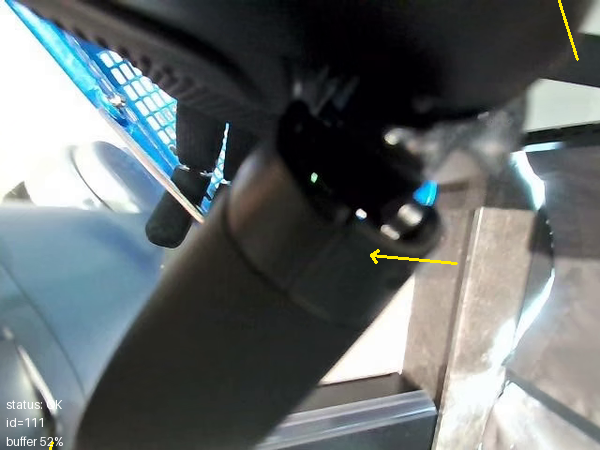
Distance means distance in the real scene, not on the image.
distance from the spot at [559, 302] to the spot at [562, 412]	8.1 inches
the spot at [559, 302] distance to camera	22.0 inches
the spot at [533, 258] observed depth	22.6 inches
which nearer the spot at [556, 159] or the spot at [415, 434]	the spot at [556, 159]
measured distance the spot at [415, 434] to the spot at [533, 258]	17.4 inches
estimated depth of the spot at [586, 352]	19.4 inches
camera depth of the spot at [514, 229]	21.4 inches
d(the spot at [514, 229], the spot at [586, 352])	9.9 inches
